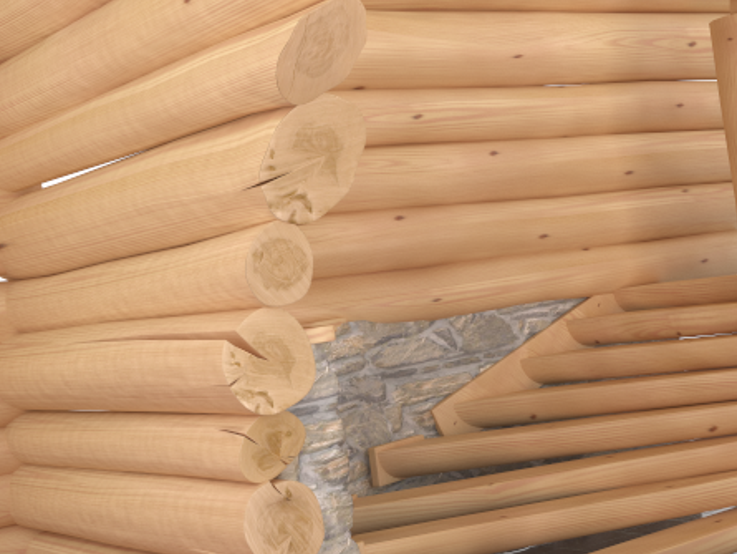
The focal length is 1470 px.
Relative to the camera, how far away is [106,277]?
7707 millimetres

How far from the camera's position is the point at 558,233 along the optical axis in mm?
8766

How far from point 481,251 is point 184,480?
241cm

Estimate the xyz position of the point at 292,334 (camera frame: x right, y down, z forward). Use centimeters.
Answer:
(-32, 25, 644)

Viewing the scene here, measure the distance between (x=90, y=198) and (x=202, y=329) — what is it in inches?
52.8

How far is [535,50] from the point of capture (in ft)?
28.6

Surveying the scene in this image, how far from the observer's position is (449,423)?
841 centimetres

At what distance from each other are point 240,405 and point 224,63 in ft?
4.70

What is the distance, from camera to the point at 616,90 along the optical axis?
915 cm

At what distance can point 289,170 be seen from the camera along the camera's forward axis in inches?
242

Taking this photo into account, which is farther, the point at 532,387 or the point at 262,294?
the point at 532,387

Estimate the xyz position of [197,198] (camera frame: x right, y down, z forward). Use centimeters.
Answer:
(-74, -35, 660)

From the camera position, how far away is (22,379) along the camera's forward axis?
8342 millimetres

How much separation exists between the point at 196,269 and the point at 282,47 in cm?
141

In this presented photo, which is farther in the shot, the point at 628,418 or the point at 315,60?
the point at 628,418

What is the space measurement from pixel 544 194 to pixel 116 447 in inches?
118

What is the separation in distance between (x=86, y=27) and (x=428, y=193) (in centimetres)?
212

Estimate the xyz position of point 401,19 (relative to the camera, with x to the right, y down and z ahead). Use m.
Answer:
(0.19, -1.46, 8.33)

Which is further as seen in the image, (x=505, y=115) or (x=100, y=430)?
(x=505, y=115)

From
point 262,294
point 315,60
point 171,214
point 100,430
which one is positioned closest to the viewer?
point 315,60

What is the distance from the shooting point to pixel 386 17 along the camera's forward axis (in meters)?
8.28

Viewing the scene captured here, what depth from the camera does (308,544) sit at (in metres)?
6.38

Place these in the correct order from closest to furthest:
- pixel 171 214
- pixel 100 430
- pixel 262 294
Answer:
pixel 262 294 → pixel 171 214 → pixel 100 430
